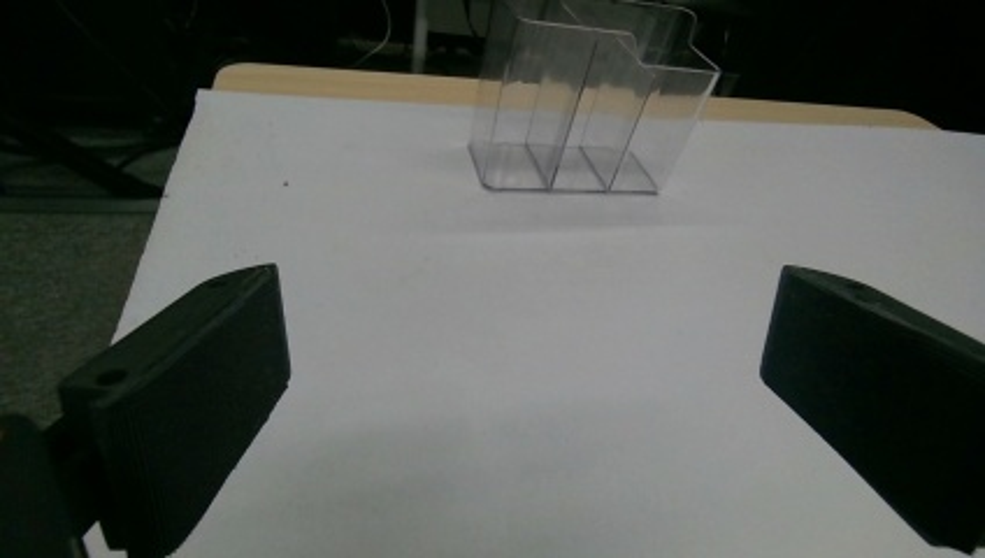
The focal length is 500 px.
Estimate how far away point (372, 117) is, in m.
0.35
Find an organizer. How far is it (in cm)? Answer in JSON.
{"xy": [595, 77], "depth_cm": 27.2}
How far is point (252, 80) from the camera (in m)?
0.40
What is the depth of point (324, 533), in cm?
15.6
